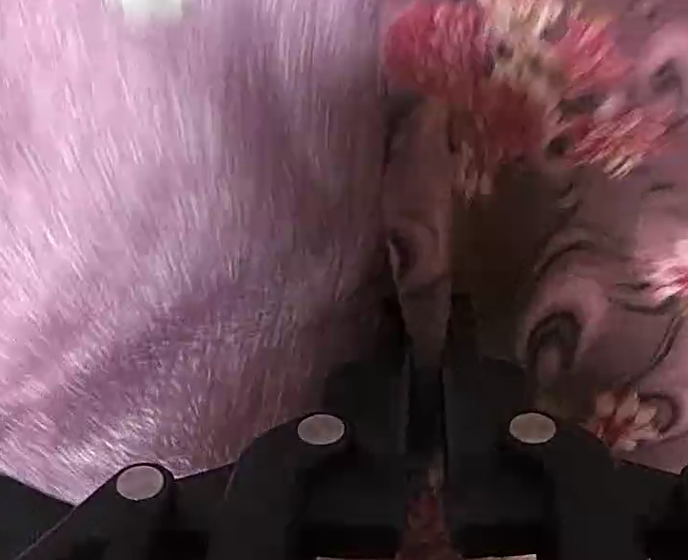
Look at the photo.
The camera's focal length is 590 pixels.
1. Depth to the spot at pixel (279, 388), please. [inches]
4.4 in
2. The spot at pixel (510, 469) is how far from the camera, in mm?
70 mm
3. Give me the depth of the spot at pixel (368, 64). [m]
0.109 m
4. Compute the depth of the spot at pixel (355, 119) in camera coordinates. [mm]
110 mm
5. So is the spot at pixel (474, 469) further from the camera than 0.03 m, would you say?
yes
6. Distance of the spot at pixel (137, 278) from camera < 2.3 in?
no
